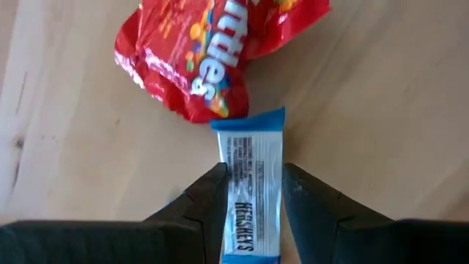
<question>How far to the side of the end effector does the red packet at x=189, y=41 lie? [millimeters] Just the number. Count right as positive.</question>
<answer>-29</answer>
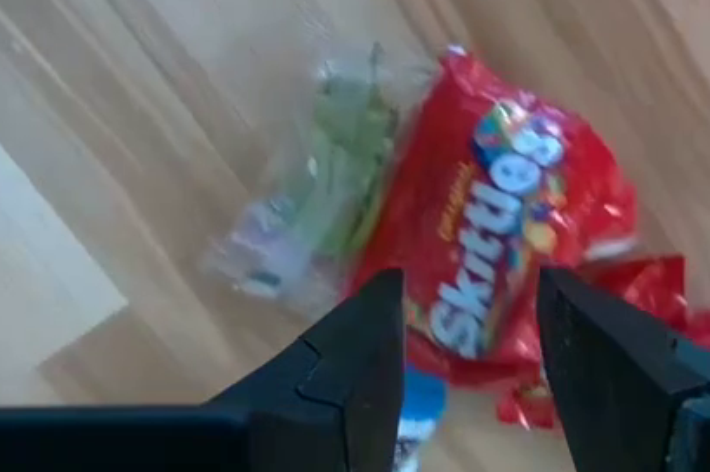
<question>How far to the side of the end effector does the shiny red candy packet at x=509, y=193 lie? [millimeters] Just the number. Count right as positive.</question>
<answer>8</answer>
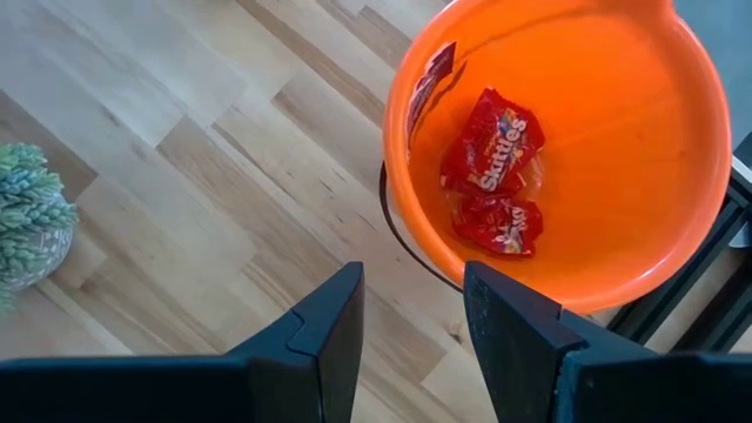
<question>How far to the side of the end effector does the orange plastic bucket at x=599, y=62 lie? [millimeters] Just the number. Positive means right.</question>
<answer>113</answer>
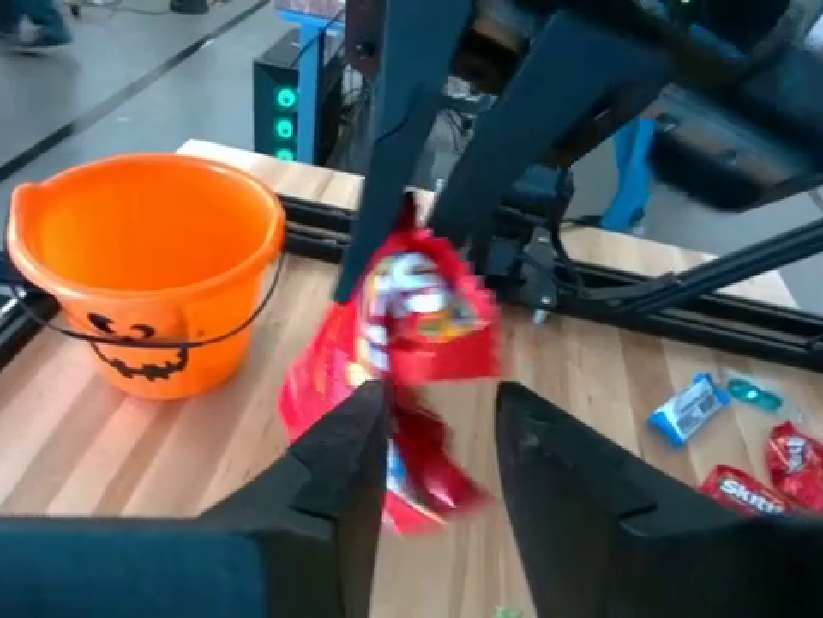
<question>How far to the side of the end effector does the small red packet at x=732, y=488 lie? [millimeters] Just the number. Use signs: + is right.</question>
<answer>247</answer>
